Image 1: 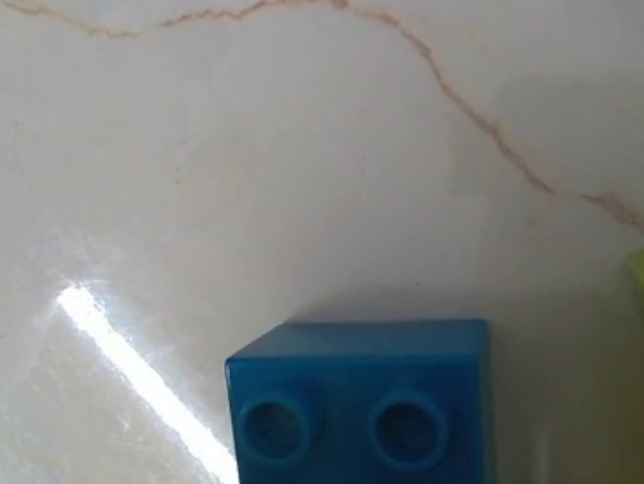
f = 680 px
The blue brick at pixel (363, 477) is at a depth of 7.9 centimeters.
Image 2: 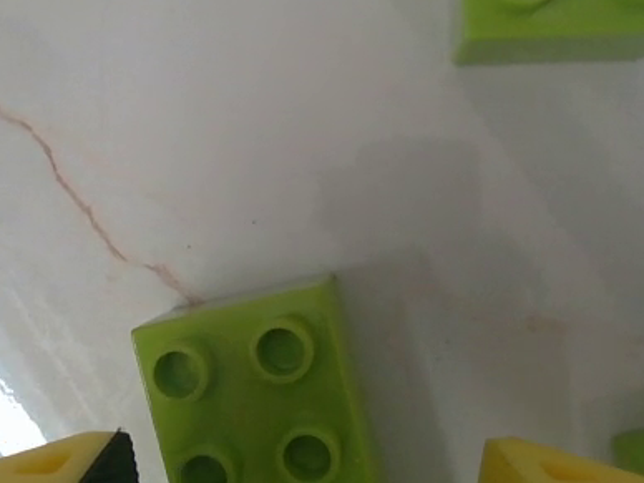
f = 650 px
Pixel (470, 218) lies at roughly 11.1 centimeters from the camera.
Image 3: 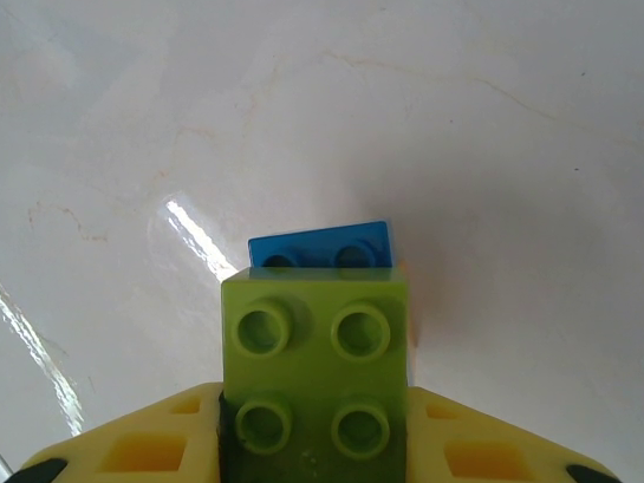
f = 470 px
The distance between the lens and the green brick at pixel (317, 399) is 7.5 centimeters.
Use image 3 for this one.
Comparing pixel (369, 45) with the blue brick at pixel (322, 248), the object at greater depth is pixel (369, 45).
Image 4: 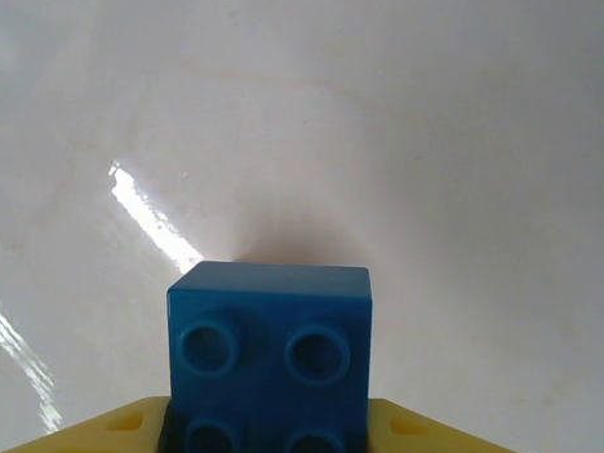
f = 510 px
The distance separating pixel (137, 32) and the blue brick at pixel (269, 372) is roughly 15.1 centimeters.
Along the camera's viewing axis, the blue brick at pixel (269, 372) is 7.6 centimeters out.
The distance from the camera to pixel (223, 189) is 18.6 centimeters.
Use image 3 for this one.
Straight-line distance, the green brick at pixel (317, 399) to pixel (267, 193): 9.7 centimeters.
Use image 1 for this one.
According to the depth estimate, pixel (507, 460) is 9.3 centimeters from the camera.
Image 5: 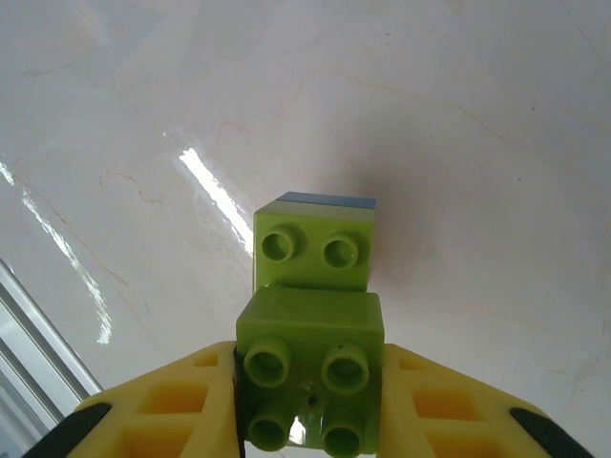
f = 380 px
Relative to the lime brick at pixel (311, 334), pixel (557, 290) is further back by 8.2 centimeters.
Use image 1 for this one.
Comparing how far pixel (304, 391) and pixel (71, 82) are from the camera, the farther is pixel (71, 82).
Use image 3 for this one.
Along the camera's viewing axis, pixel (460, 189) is 14.8 centimeters out.
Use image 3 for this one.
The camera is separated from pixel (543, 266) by 14.6 centimeters.
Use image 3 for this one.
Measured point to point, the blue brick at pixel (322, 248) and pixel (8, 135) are 15.4 centimeters apart.
